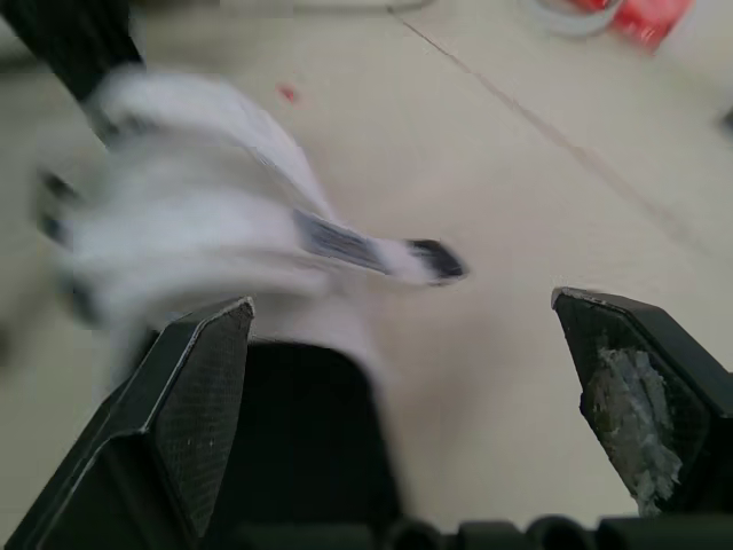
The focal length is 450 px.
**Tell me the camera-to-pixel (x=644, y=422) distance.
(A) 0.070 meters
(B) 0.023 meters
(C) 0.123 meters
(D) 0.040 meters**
A

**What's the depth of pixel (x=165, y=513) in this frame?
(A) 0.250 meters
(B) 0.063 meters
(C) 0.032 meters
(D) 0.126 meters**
B

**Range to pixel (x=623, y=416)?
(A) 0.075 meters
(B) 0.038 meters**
A

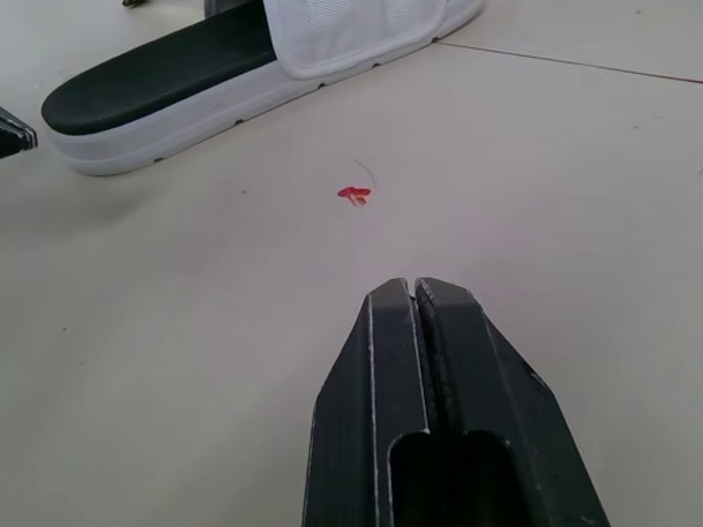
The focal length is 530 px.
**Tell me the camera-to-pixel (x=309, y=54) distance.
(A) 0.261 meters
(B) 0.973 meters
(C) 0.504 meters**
A

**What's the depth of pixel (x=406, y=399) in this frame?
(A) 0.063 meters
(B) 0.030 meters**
A

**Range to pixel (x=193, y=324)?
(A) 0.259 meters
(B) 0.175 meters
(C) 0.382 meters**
B

